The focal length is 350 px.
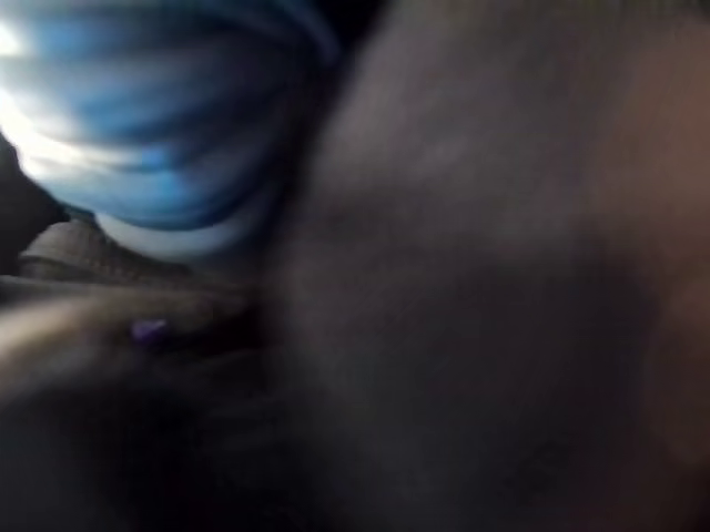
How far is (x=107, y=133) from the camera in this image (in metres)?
0.063

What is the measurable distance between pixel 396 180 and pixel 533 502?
0.071 m

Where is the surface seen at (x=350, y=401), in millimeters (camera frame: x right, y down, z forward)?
(3, 28, 84)

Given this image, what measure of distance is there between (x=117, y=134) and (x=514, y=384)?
8.8 centimetres

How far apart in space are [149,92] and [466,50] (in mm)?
66

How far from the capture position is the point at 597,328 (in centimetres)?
6.3

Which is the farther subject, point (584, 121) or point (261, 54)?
point (261, 54)

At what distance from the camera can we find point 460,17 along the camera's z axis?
7.6 centimetres

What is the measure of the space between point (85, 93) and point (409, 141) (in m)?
0.066

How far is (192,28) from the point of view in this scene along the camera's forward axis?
0.072m

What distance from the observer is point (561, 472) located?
0.064m

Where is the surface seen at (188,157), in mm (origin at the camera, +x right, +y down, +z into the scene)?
(-33, -28, 78)

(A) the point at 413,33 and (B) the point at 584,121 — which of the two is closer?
(B) the point at 584,121

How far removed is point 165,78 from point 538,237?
3.18 inches

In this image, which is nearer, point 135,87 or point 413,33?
point 135,87

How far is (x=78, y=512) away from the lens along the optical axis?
0.053 meters

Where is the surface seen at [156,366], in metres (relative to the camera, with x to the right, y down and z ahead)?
(-0.027, 0.013, 0.053)

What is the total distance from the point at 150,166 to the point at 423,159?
2.22 inches

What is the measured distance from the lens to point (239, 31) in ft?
0.249

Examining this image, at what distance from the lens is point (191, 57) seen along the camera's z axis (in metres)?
0.075

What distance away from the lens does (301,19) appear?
69 mm
